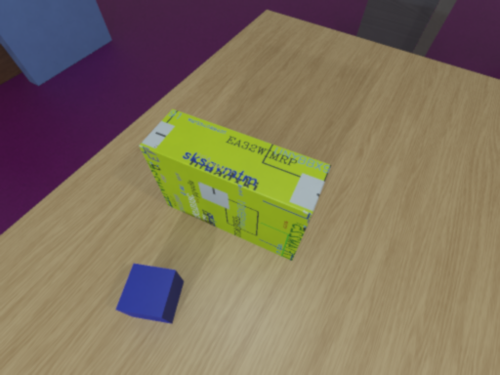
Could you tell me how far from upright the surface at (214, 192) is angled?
~0°.
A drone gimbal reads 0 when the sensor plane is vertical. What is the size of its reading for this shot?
~57°.
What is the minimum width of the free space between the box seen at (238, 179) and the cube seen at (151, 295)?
~2.7 in.
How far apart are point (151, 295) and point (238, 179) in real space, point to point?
~5.1 in.
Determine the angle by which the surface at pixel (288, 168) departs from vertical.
~90°.
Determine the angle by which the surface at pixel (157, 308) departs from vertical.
~89°.
